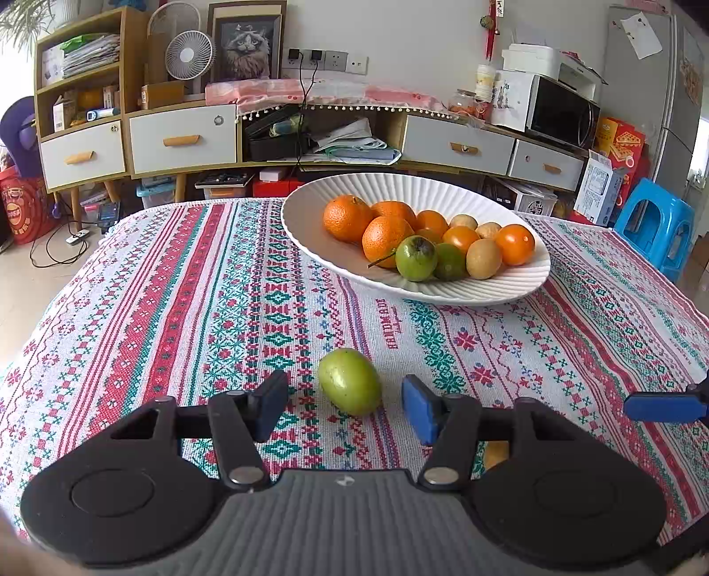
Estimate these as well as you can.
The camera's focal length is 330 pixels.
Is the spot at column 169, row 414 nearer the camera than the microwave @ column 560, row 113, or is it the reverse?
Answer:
spot at column 169, row 414
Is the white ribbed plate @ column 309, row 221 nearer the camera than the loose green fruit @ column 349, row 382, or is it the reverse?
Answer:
loose green fruit
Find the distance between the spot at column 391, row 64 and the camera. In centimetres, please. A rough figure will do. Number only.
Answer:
89
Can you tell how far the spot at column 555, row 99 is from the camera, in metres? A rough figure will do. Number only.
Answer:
0.78
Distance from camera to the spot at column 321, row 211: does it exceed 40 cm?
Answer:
No
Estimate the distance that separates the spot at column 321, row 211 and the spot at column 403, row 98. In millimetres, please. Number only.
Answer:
802
